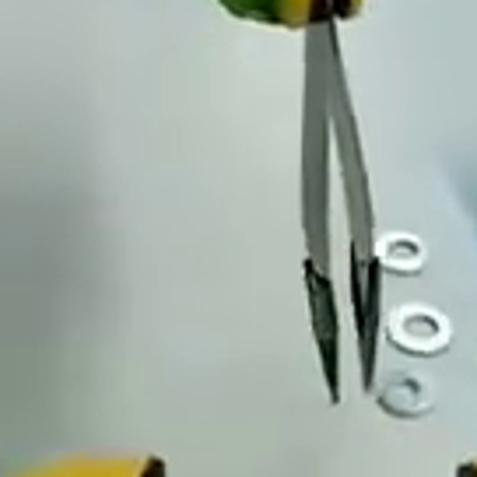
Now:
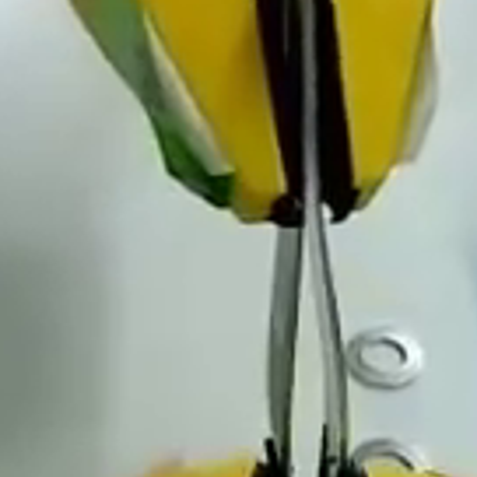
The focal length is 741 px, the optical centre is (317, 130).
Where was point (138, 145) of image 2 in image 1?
[171, 121]
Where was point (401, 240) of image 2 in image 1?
[396, 173]
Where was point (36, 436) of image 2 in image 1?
[142, 335]
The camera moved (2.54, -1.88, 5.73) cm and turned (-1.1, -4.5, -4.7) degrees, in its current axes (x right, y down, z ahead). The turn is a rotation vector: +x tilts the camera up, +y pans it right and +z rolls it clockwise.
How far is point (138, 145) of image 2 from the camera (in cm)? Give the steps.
In image 1: (171, 121)
Lens distortion: small
Corrected for the turn = (171, 121) rotated by (1.1, 4.5, 4.7) degrees = (232, 98)
Shift in x = 232 - 138 = 94 px
Pixels from centre = 232 - 317 = -85 px
Depth = (focal length * move right - pixels from centre * move ahead) / shift = (741 * 2.54 - (-85) * 5.73) / 94 = (1882.14 - (-487.05)) / 94 = 2369.19 / 94 = 25.2 cm
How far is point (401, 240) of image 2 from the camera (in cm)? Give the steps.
In image 1: (396, 173)
Lens distortion: small
Corrected for the turn = (396, 173) rotated by (1.1, 4.5, 4.7) degrees = (452, 168)
Shift in y = 168 - 240 = -72 px
Pixels from centre = 168 - 130 = 38 px
Depth = (focal length * move down - pixels from centre * move ahead) / shift = (741 * (-1.88) - 38 * 5.73) / (-72) = (-1393.08 - 217.74) / (-72) = -1610.82 / (-72) = 22.4 cm
